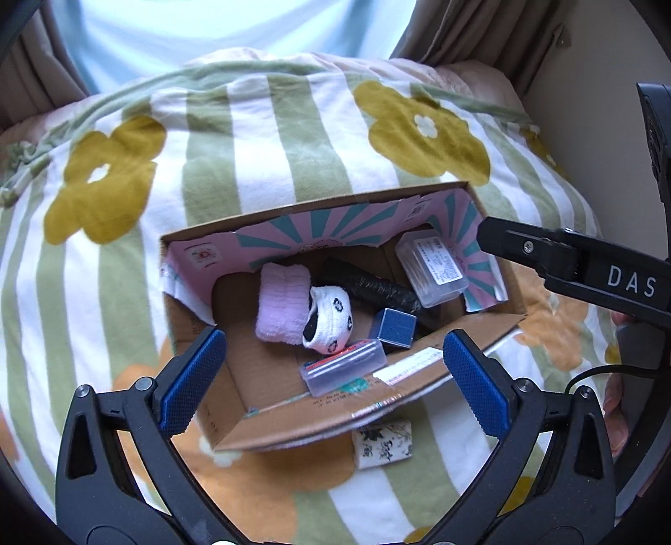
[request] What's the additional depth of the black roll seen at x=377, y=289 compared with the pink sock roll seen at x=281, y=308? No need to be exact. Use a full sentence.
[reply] The front-to-back separation from the pink sock roll seen at x=281, y=308 back to the black roll seen at x=377, y=289 is 38 millimeters.
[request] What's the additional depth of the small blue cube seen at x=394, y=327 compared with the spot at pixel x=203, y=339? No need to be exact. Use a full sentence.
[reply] The front-to-back separation from the spot at pixel x=203, y=339 back to the small blue cube seen at x=394, y=327 is 162 millimeters.
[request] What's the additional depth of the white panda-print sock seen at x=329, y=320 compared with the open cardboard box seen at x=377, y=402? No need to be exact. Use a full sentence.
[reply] The front-to-back separation from the open cardboard box seen at x=377, y=402 back to the white panda-print sock seen at x=329, y=320 is 64 millimeters.
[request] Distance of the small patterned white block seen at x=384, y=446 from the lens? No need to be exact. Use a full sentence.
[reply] Along the camera's viewing axis, the small patterned white block seen at x=384, y=446 is 215 millimeters out.
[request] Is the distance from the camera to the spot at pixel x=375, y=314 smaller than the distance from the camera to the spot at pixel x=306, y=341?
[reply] no
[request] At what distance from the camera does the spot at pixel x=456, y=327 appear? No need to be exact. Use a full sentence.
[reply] Measured from the camera, the spot at pixel x=456, y=327 is 266 millimeters away.
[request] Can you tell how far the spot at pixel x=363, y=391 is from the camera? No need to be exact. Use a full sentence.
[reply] Looking through the camera, the spot at pixel x=363, y=391 is about 195 millimeters away.
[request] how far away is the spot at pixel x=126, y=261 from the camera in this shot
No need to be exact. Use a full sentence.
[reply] From the viewpoint of this photo, the spot at pixel x=126, y=261 is 237 millimeters away.
